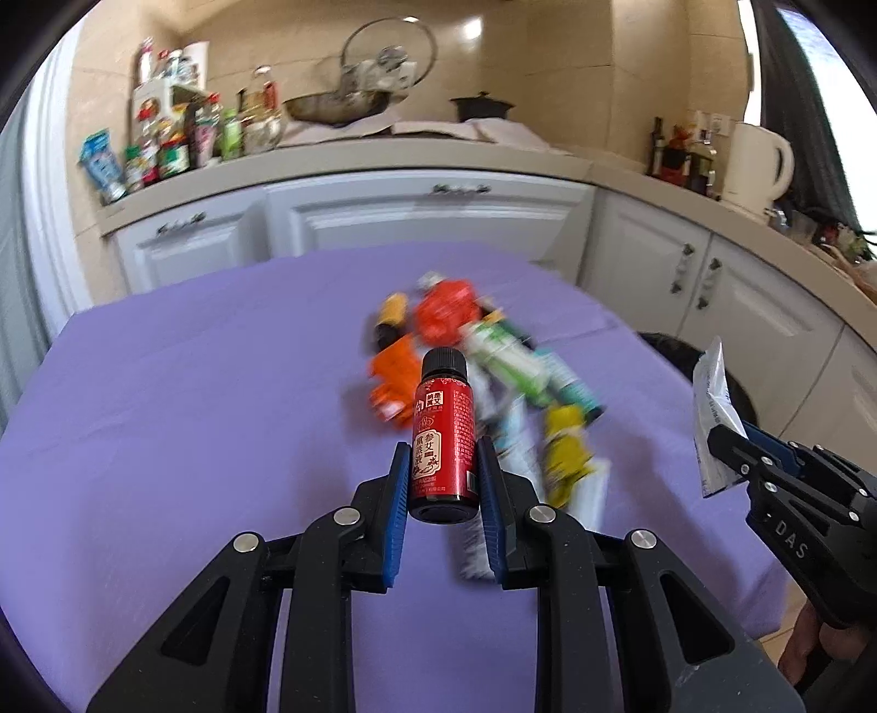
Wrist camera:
Which vertical direction in the image is the red bottle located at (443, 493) from the black cap located at (443, 360)? Answer up or down. -> Down
Which is it for the purple cloth located at (190, 414) to reach the red bottle: farther from the camera, or closer to it? -> Closer
So in this shot, is the purple cloth located at (190, 414) right or left of the black cap located at (443, 360)? -> Left
So in this shot, is the purple cloth located at (190, 414) right or left of the red bottle? -> Left
Is a finger opening of 4.2 centimeters wide enough for the red bottle? -> Yes
